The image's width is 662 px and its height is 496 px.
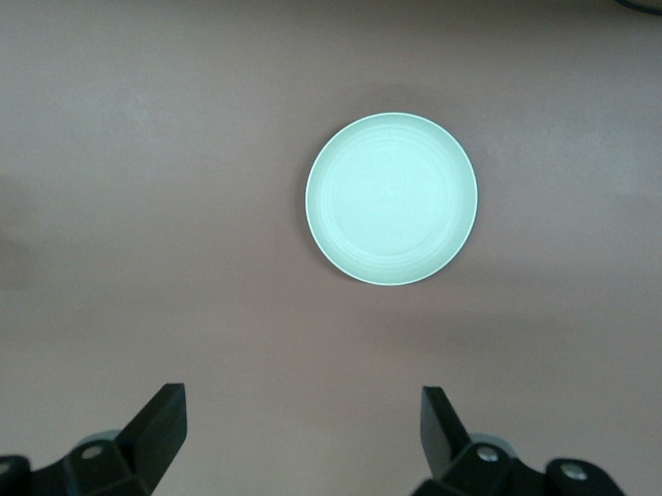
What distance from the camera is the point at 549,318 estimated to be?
56.8cm

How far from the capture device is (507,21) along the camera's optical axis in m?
0.511

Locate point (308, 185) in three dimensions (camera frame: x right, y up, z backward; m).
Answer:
(-0.033, 0.084, -0.527)

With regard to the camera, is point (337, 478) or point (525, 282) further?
point (337, 478)

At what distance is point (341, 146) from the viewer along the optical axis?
0.527 meters

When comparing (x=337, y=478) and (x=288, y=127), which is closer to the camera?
(x=288, y=127)

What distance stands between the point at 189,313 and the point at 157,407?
464 millimetres

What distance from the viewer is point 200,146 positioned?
0.532 metres

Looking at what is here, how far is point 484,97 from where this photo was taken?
526 mm

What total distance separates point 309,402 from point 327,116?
1.336ft

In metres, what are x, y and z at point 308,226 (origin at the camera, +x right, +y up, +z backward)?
(-0.034, 0.031, -0.552)

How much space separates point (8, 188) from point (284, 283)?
0.394 m

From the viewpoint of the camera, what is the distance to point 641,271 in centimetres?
56.0

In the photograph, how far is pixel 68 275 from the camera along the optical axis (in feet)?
1.824

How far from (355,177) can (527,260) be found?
10.55 inches

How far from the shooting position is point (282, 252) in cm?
55.7

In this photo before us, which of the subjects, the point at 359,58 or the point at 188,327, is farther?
the point at 188,327

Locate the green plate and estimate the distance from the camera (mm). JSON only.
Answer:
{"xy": [392, 197], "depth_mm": 543}
